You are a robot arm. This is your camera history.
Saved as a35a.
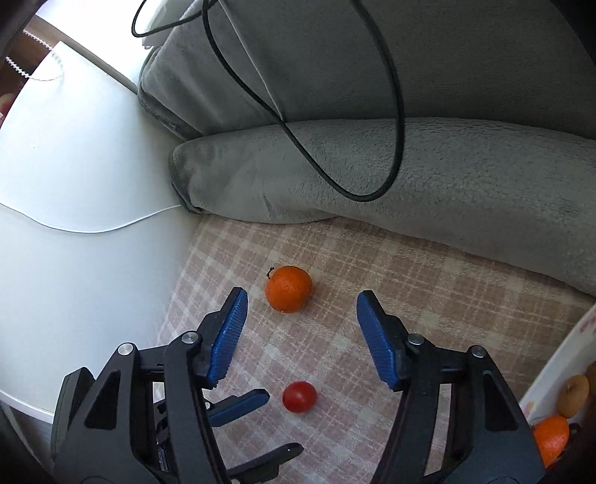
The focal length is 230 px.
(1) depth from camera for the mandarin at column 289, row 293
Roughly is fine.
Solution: I'd say 159 mm.
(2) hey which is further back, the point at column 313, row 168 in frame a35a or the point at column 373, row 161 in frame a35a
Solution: The point at column 313, row 168 in frame a35a is the more distant one.
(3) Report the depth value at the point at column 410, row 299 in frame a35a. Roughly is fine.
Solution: I'd say 134 mm.
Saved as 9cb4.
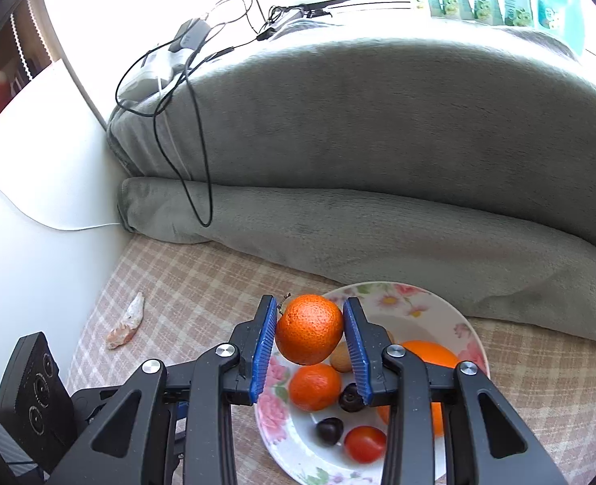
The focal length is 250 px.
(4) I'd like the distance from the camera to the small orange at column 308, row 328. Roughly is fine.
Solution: 102 mm, roughly.
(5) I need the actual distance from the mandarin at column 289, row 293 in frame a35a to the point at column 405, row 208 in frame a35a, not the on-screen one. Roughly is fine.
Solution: My estimate is 96 mm.
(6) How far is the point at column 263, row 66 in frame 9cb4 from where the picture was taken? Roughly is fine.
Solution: That's 146 mm.
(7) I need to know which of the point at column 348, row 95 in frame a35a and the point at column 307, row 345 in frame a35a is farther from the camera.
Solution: The point at column 307, row 345 in frame a35a is further away.
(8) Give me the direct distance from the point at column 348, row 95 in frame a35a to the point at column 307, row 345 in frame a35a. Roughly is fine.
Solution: roughly 177 mm
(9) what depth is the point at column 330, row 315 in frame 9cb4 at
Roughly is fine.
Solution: I'd say 107 mm.
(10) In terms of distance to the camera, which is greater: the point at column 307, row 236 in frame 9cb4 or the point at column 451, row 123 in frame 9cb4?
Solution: Farther: the point at column 307, row 236 in frame 9cb4
